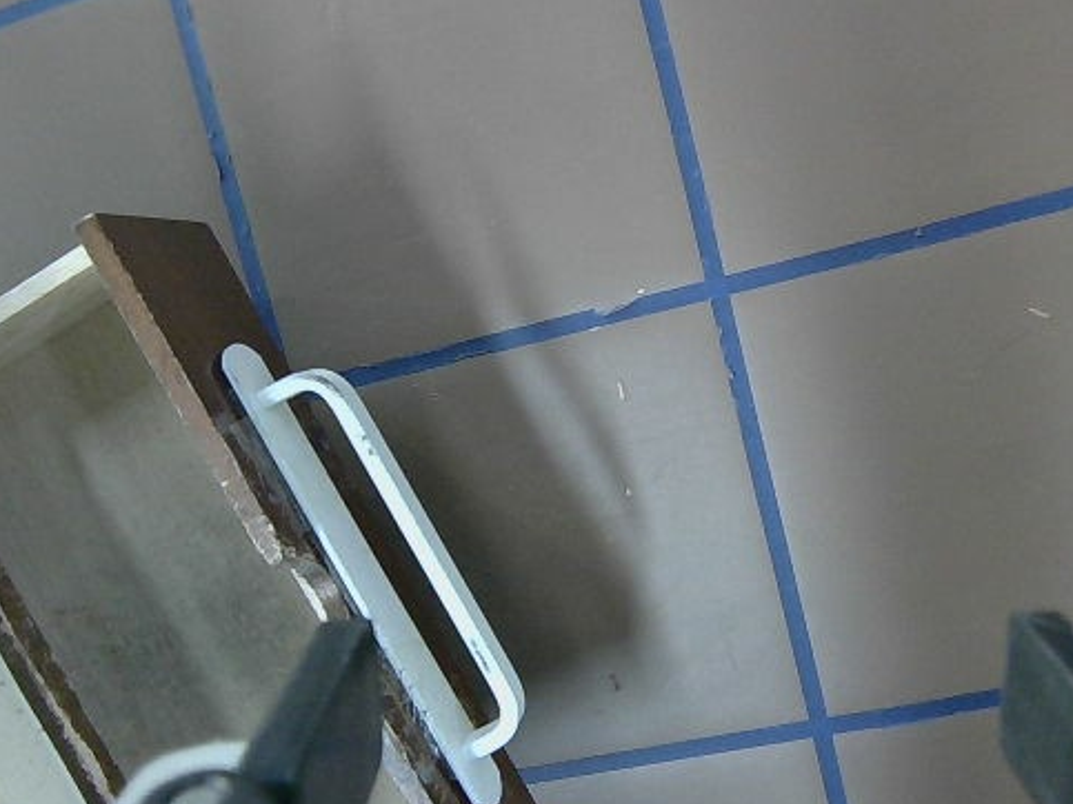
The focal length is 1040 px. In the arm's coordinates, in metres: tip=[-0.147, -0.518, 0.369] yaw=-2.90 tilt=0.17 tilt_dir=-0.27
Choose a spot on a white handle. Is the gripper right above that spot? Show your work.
White handle: pixel (467, 742)
Spot straight below the gripper: (768, 370)
Error right in the image ≈ -0.110 m
Error up in the image ≈ -0.128 m
Image right, in the arm's axes = (cos(yaw), sin(yaw)) = (cos(-2.90), sin(-2.90)) = (-0.971, -0.239)
Image up, in the arm's axes = (-sin(yaw), cos(yaw)) = (0.239, -0.971)
Move = error right * image right + error up * image up = -0.110 * (-0.971, -0.239) + (-0.128) * (0.239, -0.971) = (0.076, 0.151) m
New position = tip + move = (-0.147, -0.518) + (0.076, 0.151) = (-0.071, -0.367) m
Length of the move = sqrt(0.076^2 + 0.151^2) = 0.169 m
Lined up (within 0.02 m)? 0.169 >= 0.02, so no
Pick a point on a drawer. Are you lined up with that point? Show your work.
Drawer: pixel (92, 480)
Spot straight below the gripper: (768, 370)
Error right in the image ≈ -0.284 m
Error up in the image ≈ -0.035 m
Image right, in the arm's axes = (cos(yaw), sin(yaw)) = (cos(-2.90), sin(-2.90)) = (-0.971, -0.239)
Image up, in the arm's axes = (-sin(yaw), cos(yaw)) = (0.239, -0.971)
Move = error right * image right + error up * image up = -0.284 * (-0.971, -0.239) + (-0.035) * (0.239, -0.971) = (0.267, 0.102) m
New position = tip + move = (-0.147, -0.518) + (0.267, 0.102) = (0.120, -0.416) m
Length of the move = sqrt(0.267^2 + 0.102^2) = 0.286 m
Lined up (within 0.02 m)? 0.286 >= 0.02, so no
